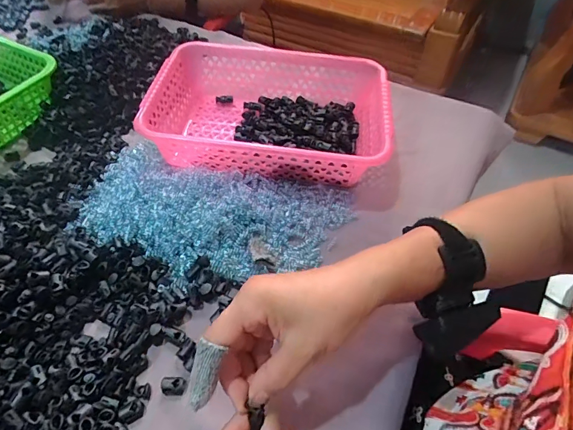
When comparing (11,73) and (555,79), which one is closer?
(11,73)

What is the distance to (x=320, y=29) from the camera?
1.426m

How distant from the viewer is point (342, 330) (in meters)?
0.267

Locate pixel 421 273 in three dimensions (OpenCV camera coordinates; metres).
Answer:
(0.102, 0.045, 0.303)

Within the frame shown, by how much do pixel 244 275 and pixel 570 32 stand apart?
1.170 metres

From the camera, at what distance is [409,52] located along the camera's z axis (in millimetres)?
1254

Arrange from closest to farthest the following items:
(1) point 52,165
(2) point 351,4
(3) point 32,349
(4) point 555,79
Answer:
(3) point 32,349 < (1) point 52,165 < (4) point 555,79 < (2) point 351,4

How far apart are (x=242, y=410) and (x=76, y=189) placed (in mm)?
358

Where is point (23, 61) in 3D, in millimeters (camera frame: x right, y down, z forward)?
(-424, -248, 576)

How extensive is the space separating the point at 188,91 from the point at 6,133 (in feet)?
0.911

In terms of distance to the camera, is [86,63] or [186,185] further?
[86,63]

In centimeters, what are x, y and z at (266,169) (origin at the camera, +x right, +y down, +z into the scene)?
(-2.7, -5.8, 48.3)

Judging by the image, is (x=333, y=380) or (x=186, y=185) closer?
(x=333, y=380)

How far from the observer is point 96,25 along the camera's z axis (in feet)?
2.179

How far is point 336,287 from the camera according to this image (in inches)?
10.68

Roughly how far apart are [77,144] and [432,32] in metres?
1.053

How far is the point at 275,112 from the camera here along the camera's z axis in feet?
1.867

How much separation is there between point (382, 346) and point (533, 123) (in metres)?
1.301

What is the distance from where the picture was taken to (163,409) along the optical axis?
33.0cm

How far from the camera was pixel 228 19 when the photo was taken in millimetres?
1000

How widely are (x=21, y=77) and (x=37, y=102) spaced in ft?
0.363

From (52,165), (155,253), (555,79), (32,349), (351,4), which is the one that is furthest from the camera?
(351,4)

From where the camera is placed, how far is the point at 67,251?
0.388 meters
